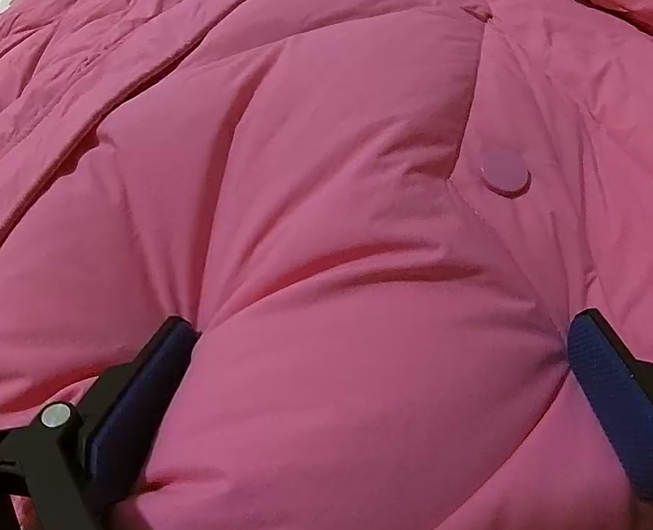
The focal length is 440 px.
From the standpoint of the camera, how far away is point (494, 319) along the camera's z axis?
0.088 meters

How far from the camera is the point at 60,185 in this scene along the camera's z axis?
125 millimetres

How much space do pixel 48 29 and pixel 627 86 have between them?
313 millimetres

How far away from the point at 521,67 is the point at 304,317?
10.4 cm

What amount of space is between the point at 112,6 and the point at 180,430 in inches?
10.00

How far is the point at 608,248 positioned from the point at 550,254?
0.015 m

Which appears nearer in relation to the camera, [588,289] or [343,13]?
[588,289]

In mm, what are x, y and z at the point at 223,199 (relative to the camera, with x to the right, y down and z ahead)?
(-28, -17, 118)

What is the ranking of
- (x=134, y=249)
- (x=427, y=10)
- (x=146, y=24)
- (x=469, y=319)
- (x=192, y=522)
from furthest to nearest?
(x=146, y=24), (x=427, y=10), (x=134, y=249), (x=469, y=319), (x=192, y=522)

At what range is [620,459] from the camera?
0.225ft

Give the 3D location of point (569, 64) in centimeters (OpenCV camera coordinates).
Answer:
(8.3, -6.8, 12.4)

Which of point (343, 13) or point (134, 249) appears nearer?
point (134, 249)

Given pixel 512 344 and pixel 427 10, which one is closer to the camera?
pixel 512 344

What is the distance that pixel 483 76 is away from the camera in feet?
0.400

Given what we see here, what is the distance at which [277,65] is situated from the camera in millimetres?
141

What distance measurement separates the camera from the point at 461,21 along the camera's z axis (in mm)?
140

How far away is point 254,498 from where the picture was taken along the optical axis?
0.069 metres

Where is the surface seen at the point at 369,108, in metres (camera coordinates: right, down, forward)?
(0.012, -0.046, 0.125)

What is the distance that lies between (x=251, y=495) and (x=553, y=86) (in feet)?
0.447

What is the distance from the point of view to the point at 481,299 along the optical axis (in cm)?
9.0

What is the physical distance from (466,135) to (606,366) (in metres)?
0.072

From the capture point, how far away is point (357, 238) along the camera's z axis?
3.97 inches

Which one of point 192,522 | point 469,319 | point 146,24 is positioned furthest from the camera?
point 146,24
